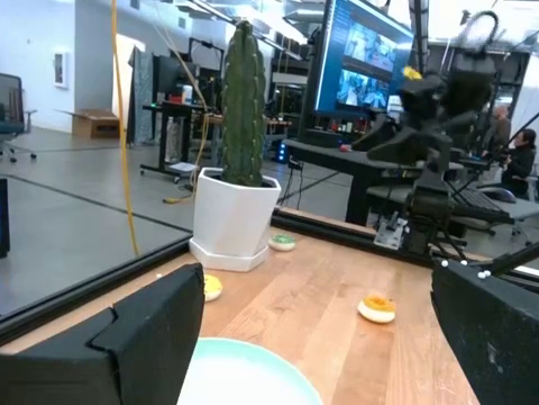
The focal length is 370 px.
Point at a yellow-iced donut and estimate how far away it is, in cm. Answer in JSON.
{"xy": [376, 307], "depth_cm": 49.7}
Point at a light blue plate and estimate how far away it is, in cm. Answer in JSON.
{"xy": [239, 375], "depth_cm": 34.6}
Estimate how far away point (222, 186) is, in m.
0.541
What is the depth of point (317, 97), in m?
1.243
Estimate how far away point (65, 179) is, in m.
3.842
